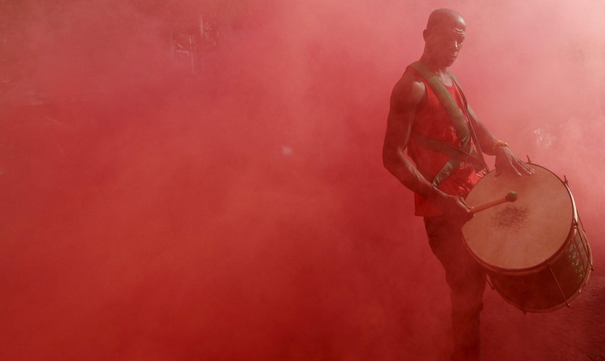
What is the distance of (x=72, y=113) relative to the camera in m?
3.96

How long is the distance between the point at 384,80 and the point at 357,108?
1.24 ft

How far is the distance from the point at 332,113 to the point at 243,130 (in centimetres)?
93

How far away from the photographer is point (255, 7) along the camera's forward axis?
12.8ft

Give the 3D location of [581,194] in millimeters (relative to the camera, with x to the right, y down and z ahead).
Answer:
(2753, 139, 3723)

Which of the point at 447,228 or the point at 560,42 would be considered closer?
the point at 447,228

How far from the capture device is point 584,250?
1.78 metres

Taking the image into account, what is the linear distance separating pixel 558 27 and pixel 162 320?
497cm

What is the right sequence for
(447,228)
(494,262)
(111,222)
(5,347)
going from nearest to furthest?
(494,262) < (447,228) < (5,347) < (111,222)

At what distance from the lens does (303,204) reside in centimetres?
365

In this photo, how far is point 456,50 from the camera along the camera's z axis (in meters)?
2.00

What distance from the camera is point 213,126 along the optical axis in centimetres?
392

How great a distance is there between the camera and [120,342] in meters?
2.74

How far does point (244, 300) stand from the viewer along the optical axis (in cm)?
303

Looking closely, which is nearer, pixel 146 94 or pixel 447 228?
pixel 447 228

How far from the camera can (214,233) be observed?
3.46m

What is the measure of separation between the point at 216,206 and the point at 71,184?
1438mm

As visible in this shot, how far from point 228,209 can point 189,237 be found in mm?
437

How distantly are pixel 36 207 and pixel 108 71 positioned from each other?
1.57 metres

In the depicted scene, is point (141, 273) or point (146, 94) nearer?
point (141, 273)

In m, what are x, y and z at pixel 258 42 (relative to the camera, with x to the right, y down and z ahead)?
(-0.46, -1.44, 3.93)

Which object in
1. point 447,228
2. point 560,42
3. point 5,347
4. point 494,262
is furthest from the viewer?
point 560,42

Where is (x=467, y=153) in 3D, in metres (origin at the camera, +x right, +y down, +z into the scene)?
(0.87, -0.14, 1.98)
